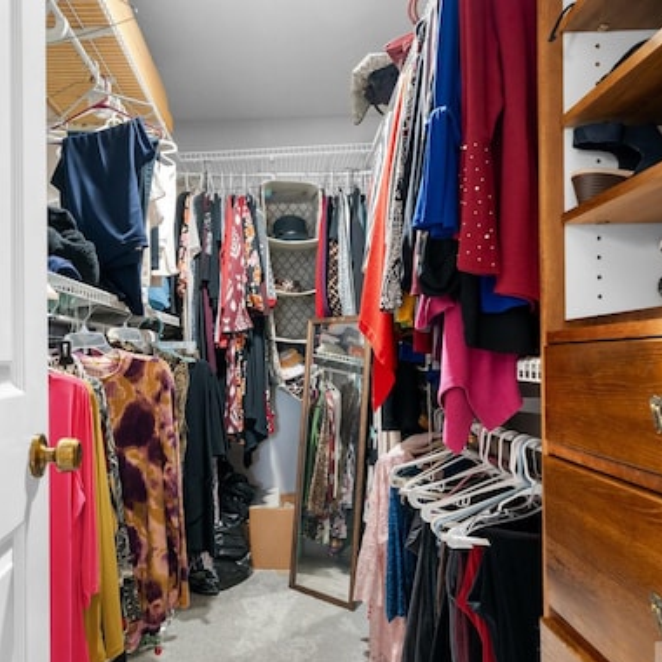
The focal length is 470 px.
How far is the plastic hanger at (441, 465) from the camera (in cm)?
134.9
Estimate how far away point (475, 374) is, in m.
0.884
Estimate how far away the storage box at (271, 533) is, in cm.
262.1
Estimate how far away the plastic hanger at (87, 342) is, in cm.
162.6
